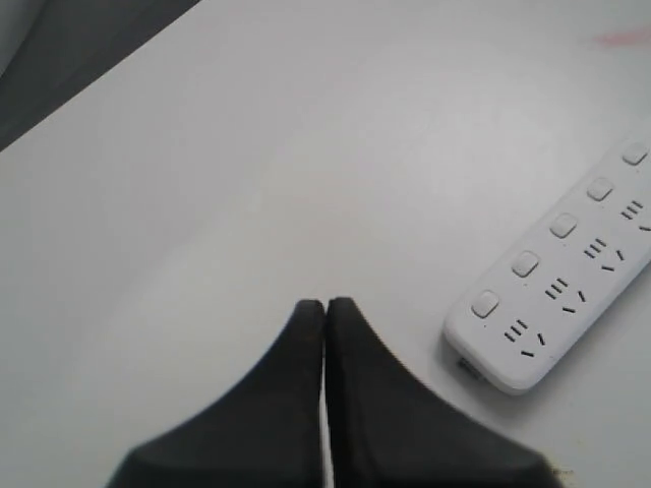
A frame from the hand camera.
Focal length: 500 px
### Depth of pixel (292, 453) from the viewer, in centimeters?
Maybe 5.7 cm.

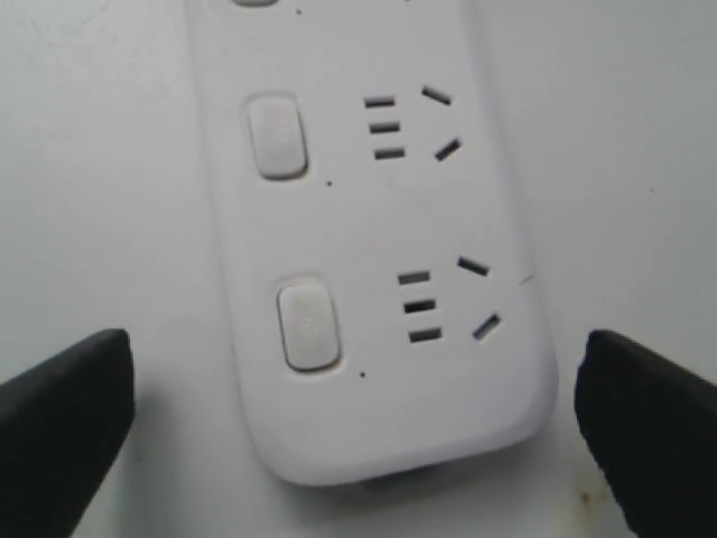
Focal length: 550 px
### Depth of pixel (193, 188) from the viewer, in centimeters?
Maybe 14.8 cm.

